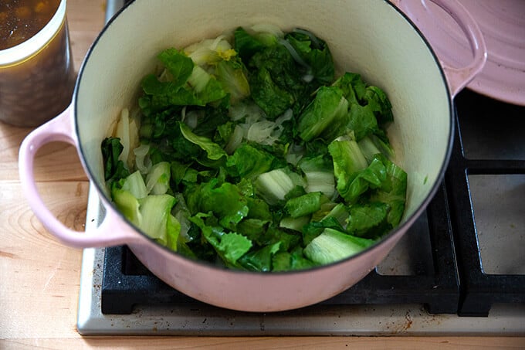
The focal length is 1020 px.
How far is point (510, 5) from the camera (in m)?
0.843
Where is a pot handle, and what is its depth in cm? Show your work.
Position in the image: (37, 203)
Edges: (31, 132), (96, 246)
Apparent size = √((96 − 31)² + (246 − 132)²) = 131 px
Physical size ≈ 8.0 cm
Distance from the camera = focal length × physical size / apparent size = 1020 × 8.0 / 131 = 62.3 cm
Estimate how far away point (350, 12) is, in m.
0.766
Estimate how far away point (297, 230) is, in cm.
72.7
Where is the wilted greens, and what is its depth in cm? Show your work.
Position in the image: (257, 153)
Edges: (106, 139), (405, 174)
Apparent size = √((405 − 106)² + (174 − 139)²) = 301 px
Physical size ≈ 22.4 cm
Distance from the camera = focal length × physical size / apparent size = 1020 × 22.4 / 301 = 75.9 cm
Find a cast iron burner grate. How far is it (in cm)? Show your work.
Position in the image: (367, 291)
Edges: (101, 291), (456, 270)
Apparent size = √((456 − 101)² + (291 − 270)²) = 356 px
Physical size ≈ 25.7 cm
Distance from the camera = focal length × physical size / apparent size = 1020 × 25.7 / 356 = 73.6 cm
